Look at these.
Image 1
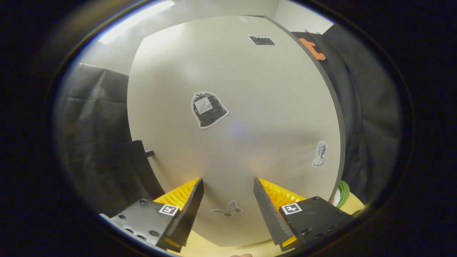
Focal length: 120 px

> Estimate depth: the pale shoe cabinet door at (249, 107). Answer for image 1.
14cm
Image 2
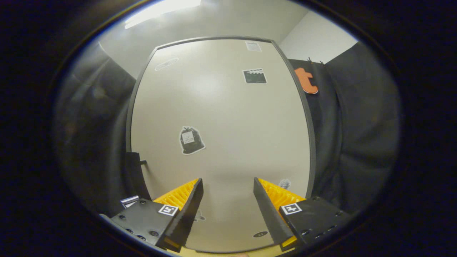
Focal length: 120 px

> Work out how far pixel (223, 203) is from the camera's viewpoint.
15cm
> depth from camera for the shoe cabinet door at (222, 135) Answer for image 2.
16cm
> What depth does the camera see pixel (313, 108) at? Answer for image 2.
63cm
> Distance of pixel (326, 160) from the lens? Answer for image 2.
58cm
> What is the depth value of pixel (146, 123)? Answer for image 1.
15cm
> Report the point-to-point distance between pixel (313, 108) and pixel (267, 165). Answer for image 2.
72cm
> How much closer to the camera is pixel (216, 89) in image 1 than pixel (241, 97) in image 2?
4cm
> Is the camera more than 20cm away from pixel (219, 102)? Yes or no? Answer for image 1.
No
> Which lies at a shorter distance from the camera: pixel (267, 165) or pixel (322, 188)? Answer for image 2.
Pixel (267, 165)
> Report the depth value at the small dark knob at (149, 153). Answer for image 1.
14cm
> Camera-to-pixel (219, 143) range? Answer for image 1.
15cm
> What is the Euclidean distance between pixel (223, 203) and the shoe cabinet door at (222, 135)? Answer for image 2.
12cm
